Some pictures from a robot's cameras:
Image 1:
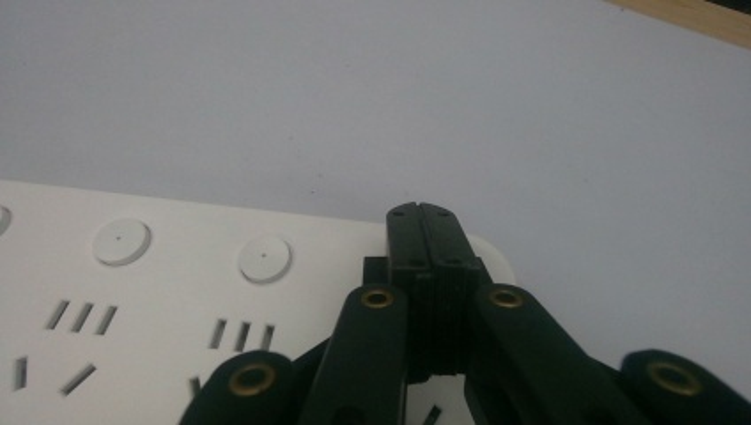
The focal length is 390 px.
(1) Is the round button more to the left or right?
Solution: left
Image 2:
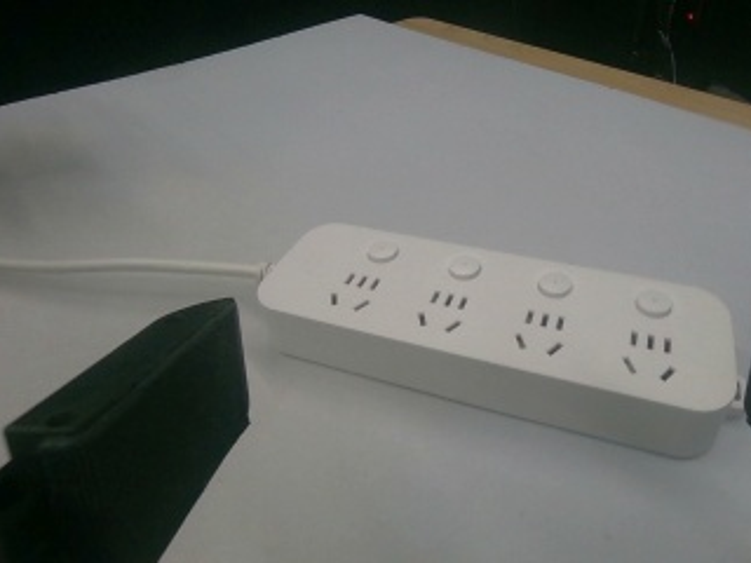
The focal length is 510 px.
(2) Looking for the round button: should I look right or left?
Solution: right
